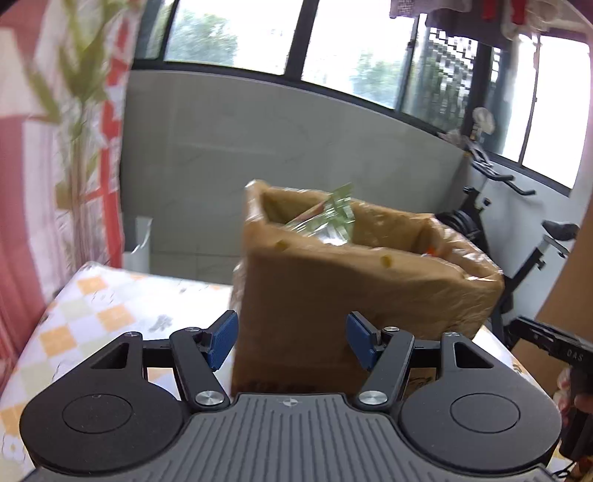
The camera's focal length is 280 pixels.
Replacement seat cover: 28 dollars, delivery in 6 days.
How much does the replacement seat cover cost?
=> The replacement seat cover costs 28 dollars.
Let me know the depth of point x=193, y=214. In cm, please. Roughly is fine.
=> 144
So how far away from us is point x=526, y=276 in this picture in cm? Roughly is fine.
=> 108
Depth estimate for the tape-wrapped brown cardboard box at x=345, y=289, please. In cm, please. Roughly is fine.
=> 23
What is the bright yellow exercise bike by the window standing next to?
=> The exercise bike is black, not bright yellow, and it stands next to the wall.
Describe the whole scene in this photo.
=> A large open brown box wrapped in tape sits on a table with a checked cloth, with a shiny green and silver packet sticking out of its top. A black gripper with blue tips reaches in from the bottom, and part of another black device is held by a hand at the right. Behind the table are a floral curtain, a grey wall with a row of windows, and an exercise bike.
